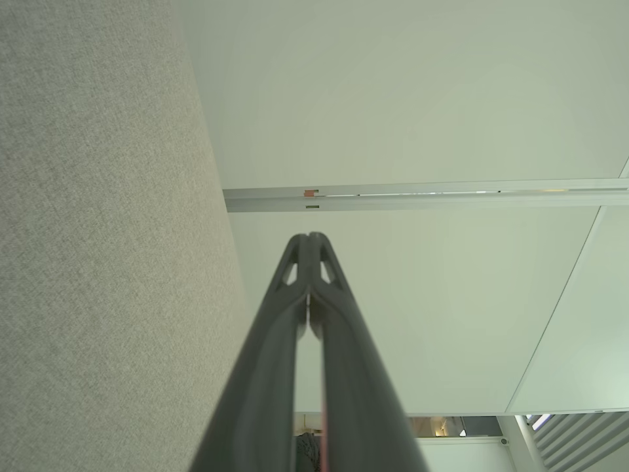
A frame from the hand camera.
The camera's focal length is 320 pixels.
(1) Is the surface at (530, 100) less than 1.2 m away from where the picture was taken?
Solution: yes
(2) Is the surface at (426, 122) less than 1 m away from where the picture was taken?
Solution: yes
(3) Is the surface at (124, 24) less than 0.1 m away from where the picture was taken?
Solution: no
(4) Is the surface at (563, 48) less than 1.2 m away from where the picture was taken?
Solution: yes
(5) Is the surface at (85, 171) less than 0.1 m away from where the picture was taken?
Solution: no
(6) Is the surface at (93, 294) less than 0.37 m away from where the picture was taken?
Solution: yes
